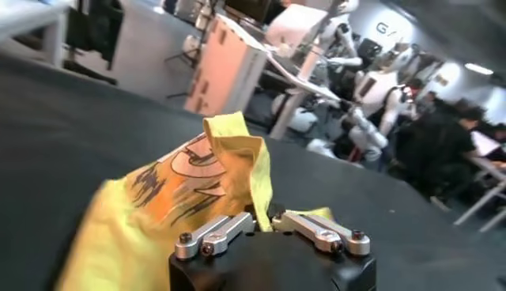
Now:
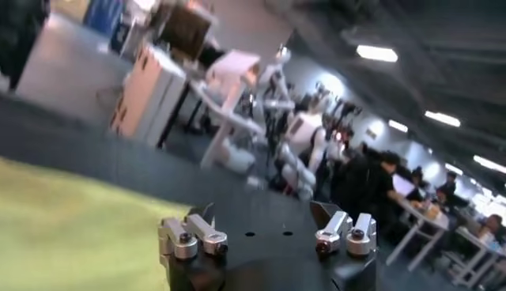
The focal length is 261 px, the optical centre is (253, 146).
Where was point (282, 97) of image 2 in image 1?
[348, 52]
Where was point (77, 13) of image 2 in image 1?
out of view
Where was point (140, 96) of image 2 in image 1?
[223, 71]
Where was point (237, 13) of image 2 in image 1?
out of view
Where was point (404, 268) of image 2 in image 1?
[476, 229]
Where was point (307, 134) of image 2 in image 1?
[379, 95]
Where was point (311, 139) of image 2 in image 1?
[383, 100]
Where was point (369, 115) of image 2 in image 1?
[445, 61]
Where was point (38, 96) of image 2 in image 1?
[121, 69]
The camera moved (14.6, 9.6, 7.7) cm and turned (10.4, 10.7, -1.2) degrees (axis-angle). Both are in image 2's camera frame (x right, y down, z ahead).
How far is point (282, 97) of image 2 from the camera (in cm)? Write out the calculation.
Same point in image 1: (348, 52)
Lens distortion: small
Corrected for the turn = (348, 52) rotated by (-10.4, -10.7, 1.2) degrees = (294, 107)
Parallax in x = 294 − 282 = 12 px
Pixels from centre = 294 − 253 = 41 px
Depth = (focal length × move right − pixels from centre × move ahead) / parallax = (261 × 14.6 − 41 × 7.7) / 12 = (3810.6 − 315.7) / 12 = 3494.9 / 12 = 291.2 cm
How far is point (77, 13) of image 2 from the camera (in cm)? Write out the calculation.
Same point in image 1: out of view, so can't triangulate
Depth ≈ 567.8 cm
